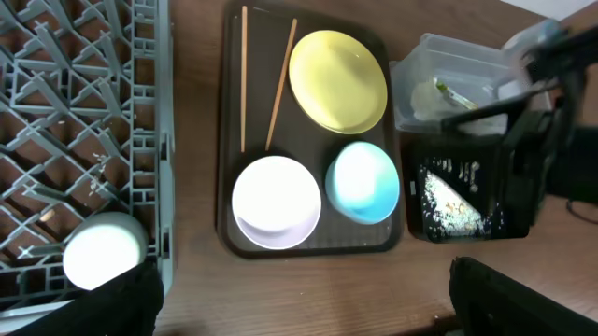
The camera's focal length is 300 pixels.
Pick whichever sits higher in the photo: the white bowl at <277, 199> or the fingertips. the white bowl at <277, 199>
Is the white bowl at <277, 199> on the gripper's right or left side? left
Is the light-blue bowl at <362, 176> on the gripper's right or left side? right
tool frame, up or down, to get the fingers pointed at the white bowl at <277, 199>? down
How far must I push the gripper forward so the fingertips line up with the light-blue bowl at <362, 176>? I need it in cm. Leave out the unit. 36.4
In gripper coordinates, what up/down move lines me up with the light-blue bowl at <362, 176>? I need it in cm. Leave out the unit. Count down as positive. 15.6
